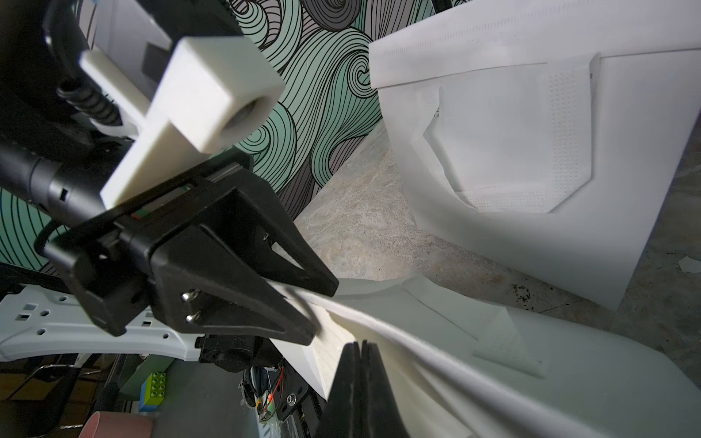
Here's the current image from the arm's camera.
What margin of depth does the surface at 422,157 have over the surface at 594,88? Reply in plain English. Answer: Just about 11.3 cm.
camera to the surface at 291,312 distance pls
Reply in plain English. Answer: I'd estimate 12.7 cm.
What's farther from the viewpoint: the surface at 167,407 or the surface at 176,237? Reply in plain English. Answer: the surface at 167,407
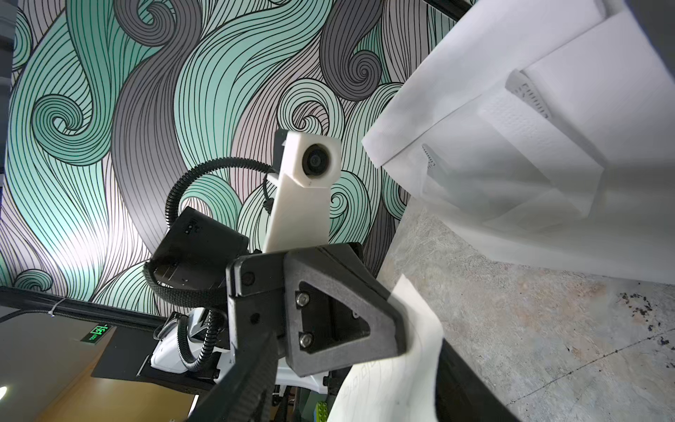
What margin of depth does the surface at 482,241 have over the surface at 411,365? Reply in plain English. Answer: Just about 21.1 cm.
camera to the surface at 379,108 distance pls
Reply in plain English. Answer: I'd estimate 64.4 cm.
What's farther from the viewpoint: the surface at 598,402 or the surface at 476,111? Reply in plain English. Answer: the surface at 598,402
